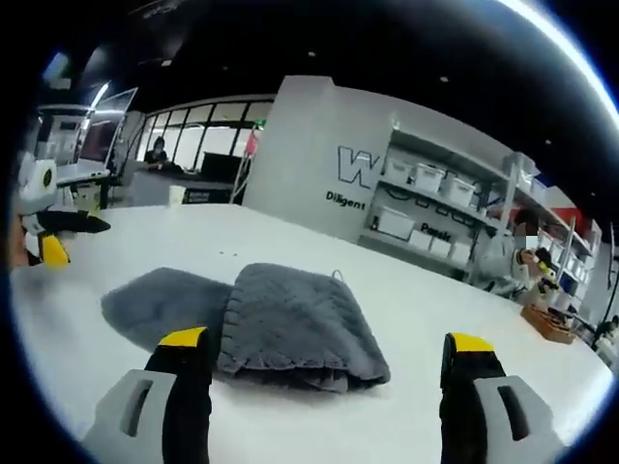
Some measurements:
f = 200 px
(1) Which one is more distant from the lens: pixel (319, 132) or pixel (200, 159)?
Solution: pixel (200, 159)
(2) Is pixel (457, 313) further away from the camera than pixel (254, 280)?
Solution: yes
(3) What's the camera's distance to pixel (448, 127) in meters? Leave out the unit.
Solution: 2.061
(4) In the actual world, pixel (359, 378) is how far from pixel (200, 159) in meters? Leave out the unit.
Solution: 4.714
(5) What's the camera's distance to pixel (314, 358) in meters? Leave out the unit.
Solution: 0.149
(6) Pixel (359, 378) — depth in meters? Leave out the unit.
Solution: 0.170
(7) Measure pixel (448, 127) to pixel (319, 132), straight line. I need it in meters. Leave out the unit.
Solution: 1.803
